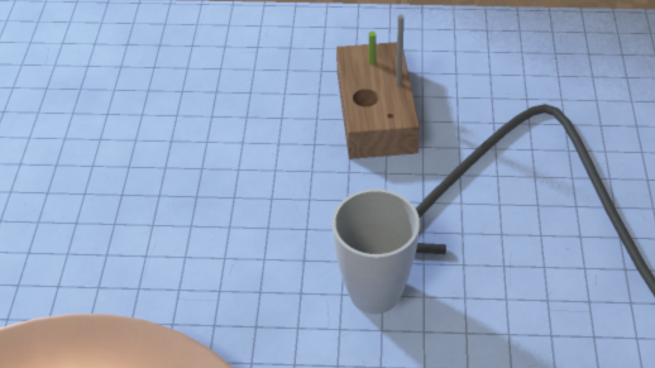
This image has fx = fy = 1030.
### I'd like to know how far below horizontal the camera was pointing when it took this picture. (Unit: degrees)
49

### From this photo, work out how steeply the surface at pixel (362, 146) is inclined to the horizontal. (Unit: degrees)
90

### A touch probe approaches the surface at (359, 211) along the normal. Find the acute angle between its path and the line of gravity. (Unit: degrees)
86

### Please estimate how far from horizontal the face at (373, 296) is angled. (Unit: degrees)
81

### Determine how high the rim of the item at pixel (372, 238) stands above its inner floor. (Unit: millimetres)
69

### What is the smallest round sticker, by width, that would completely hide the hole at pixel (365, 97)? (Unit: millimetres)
19

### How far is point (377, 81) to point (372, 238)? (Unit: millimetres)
149

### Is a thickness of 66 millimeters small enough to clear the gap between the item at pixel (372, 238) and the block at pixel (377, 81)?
Yes

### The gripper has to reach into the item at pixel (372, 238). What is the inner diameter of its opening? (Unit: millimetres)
48

